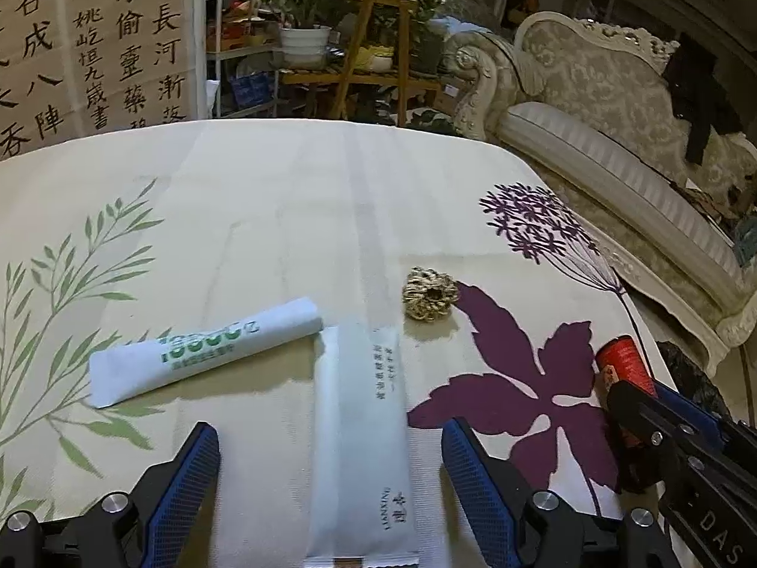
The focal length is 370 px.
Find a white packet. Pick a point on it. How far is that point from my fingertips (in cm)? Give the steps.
Where the fingertips would meet: pixel (328, 429), depth ≈ 13.1 cm
White packet: pixel (362, 508), depth ≈ 10.6 cm
Ahead = object depth - fingertip depth = 10.6 - 13.1 = -2.5 cm
Right of the fingertips ≈ 1.1 cm
Down from the fingertips ≈ 2.0 cm
Total distance = √(ahead² + right² + down²) = √((-2.5)² + 1.1² + 2.0²) = 3.4 cm
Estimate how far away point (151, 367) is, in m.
0.12
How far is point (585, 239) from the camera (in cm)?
22.4
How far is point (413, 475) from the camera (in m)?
0.12
